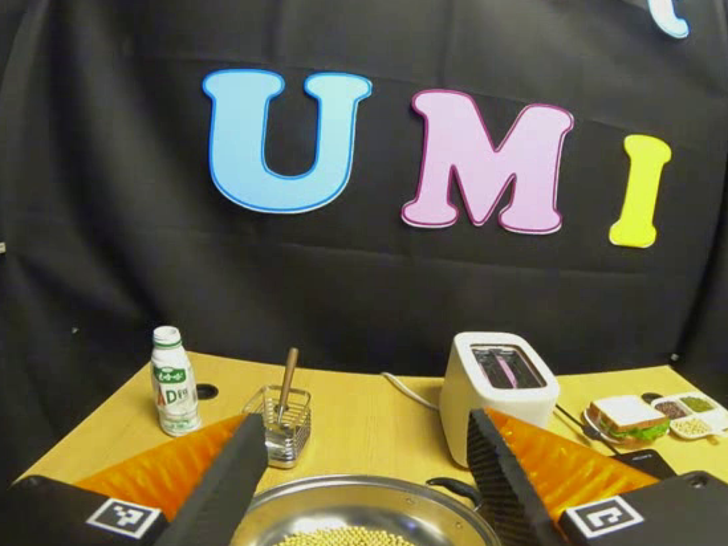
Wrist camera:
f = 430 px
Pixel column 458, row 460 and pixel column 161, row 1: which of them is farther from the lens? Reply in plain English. Pixel column 161, row 1 sits farther back.
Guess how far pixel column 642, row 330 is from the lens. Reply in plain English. The camera is 93.2 centimeters from pixel column 642, row 330.
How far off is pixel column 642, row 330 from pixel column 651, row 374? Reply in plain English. Looks like 19.2 centimeters.
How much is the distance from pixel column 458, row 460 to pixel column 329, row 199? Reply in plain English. I get 57.5 centimeters.
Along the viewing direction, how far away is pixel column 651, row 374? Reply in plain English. Estimated at 78.0 centimeters.
